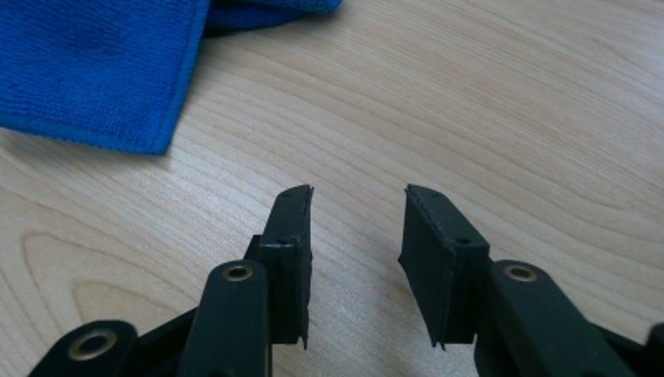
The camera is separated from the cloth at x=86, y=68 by 13.9 cm.
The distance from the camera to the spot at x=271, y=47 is 17.3 cm.
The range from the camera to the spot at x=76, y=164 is 13.6 cm.
